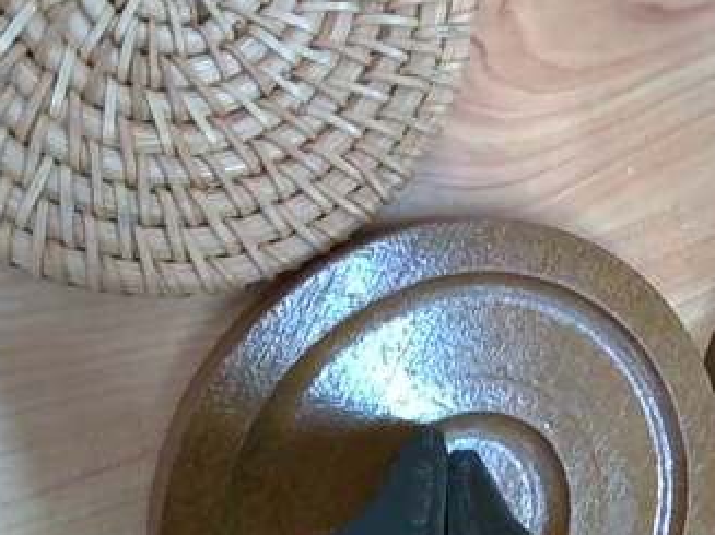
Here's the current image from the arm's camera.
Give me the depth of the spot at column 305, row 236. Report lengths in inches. 5.6 inches
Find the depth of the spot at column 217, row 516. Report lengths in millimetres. 133 millimetres
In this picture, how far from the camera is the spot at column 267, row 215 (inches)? 5.6 inches
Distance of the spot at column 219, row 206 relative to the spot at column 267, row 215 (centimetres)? 0.8 centimetres
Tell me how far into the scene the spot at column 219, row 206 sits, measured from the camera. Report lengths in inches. 5.5 inches
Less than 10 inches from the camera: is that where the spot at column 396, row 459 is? yes
